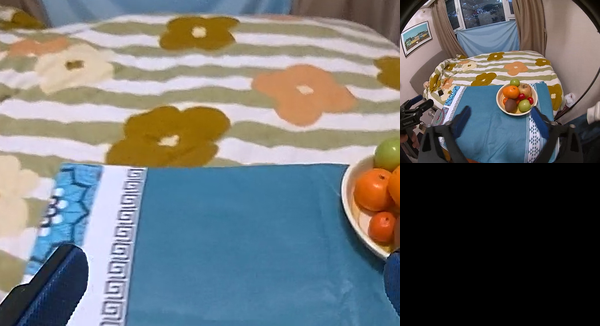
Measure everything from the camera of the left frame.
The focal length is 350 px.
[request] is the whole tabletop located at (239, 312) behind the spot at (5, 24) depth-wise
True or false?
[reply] false
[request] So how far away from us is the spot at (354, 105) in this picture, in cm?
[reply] I'd say 89.3 centimeters.
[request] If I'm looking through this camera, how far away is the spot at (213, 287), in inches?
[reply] Looks like 14.1 inches.
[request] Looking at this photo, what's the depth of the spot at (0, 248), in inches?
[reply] Around 23.3 inches.
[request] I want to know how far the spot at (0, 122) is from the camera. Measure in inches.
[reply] About 35.1 inches from the camera.
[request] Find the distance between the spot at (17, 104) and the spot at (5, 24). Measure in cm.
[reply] Straight line: 74.3 centimeters.
